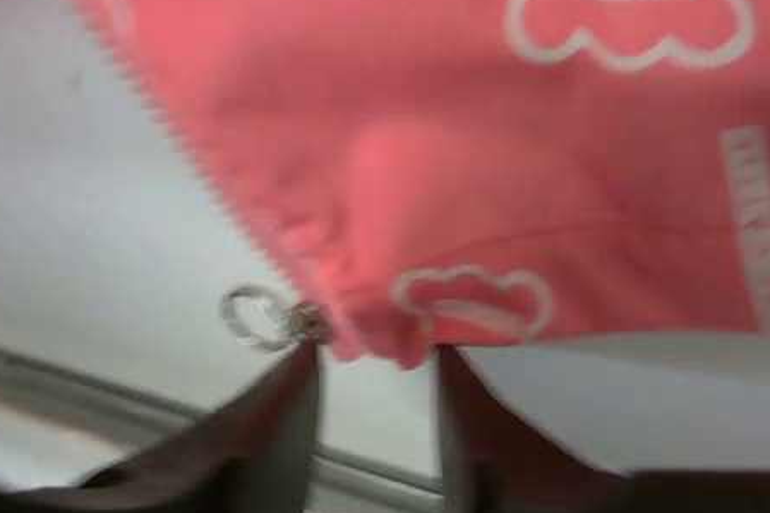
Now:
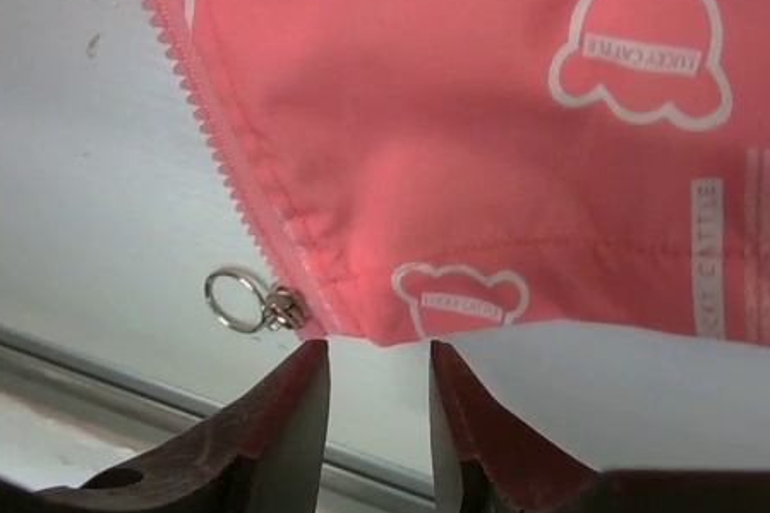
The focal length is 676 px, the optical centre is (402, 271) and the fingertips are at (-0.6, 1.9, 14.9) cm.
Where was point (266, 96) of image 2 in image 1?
[218, 102]
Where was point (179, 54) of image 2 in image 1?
[130, 72]
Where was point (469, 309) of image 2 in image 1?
[486, 319]
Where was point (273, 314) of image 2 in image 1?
[295, 332]
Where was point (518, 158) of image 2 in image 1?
[507, 135]
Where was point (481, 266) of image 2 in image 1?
[492, 267]
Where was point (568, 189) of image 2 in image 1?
[573, 164]
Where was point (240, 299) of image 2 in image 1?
[262, 319]
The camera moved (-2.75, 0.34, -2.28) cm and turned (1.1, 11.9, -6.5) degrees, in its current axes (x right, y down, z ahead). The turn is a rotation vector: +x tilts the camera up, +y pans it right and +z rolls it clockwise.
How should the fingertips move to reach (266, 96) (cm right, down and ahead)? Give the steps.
Same point in image 1: (218, 102)
Lens distortion: small
Corrected for the turn = (218, 102) rotated by (-1.1, -11.9, 6.5) degrees = (79, 73)
Disparity in x = 79 − 266 = -187 px
Pixels from centre = 79 − 402 = -323 px
Depth = (focal length × move right − pixels from centre × move ahead) / disparity = (676 × (-2.75) − (-323) × (-2.28)) / (-187) = (-1859 − 736.44) / (-187) = -2595.44 / (-187) = 13.9 cm
Right of the camera = (x − centre x) × depth / focal length = (266 − 402) × 13.9 / 676 = -2.8 cm
Down from the camera = (y − centre y) × depth / focal length = (96 − 271) × 13.9 / 676 = -3.6 cm
From the fingertips = (right, down, depth) − fingertips = (-2.8, -3.6, 13.9) − (-0.6, 1.9, 14.9) = (-2.2, -5.5, -1.0) cm
Is that point where the fingertips would close? no
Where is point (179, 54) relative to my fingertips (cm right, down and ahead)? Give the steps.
Same point in image 1: (130, 72)
Lens distortion: small
Corrected for the turn = (130, 72) rotated by (-1.1, -11.9, 6.5) degrees = (-20, 24)
Disparity in x = -20 − 179 = -199 px
Pixels from centre = -20 − 402 = -422 px
Depth = (focal length × move right − pixels from centre × move ahead) / disparity = (676 × (-2.75) − (-422) × (-2.28)) / (-199) = (-1859 − 962.16) / (-199) = -2821.16 / (-199) = 14.2 cm
Right of the camera = (x − centre x) × depth / focal length = (179 − 402) × 14.2 / 676 = -4.7 cm
Down from the camera = (y − centre y) × depth / focal length = (54 − 271) × 14.2 / 676 = -4.6 cm
From the fingertips = (right, down, depth) − fingertips = (-4.7, -4.6, 14.2) − (-0.6, 1.9, 14.9) = (-4.1, -6.5, -0.7) cm
Is that point where the fingertips would close? no
